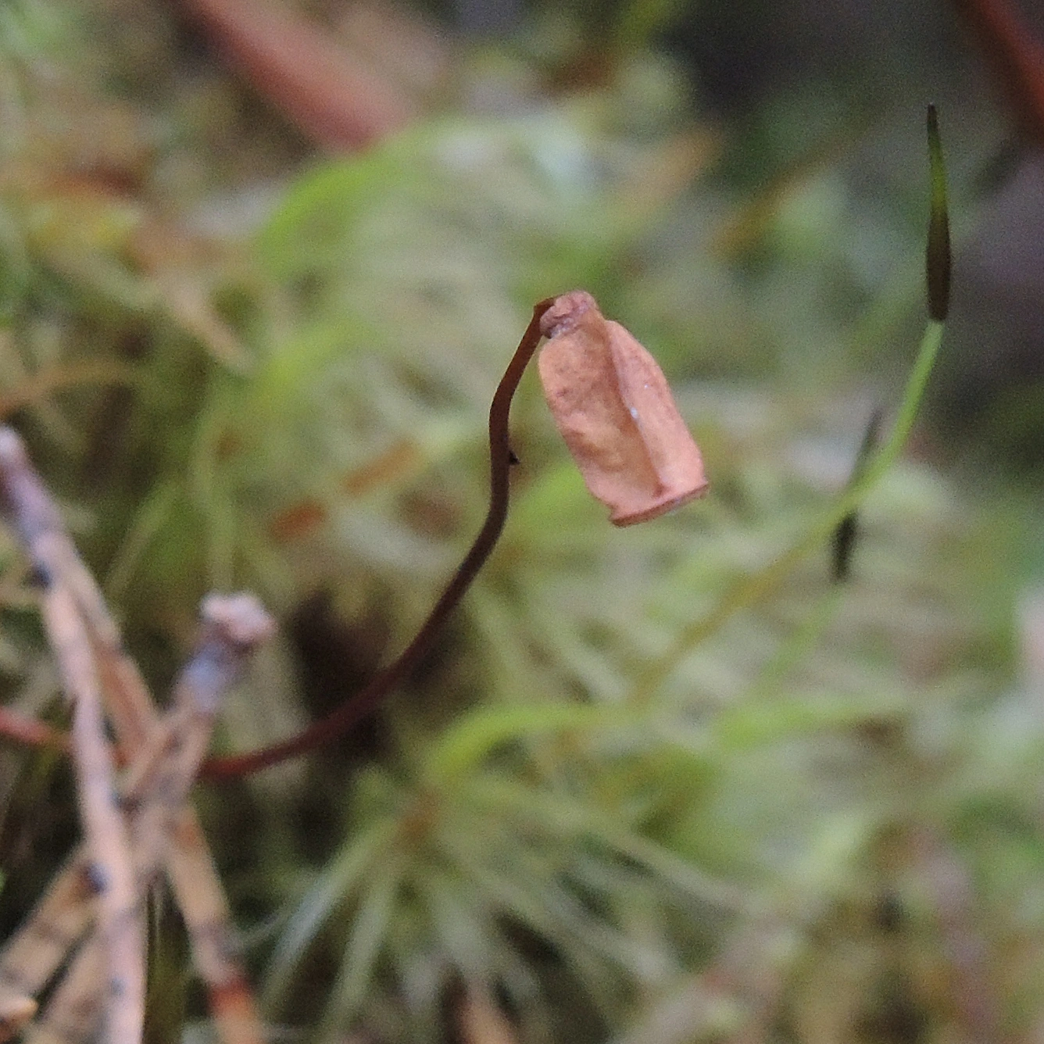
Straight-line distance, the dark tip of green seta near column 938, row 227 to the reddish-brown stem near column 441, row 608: 1.3 centimeters.
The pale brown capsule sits 2.7 centimeters from the camera.
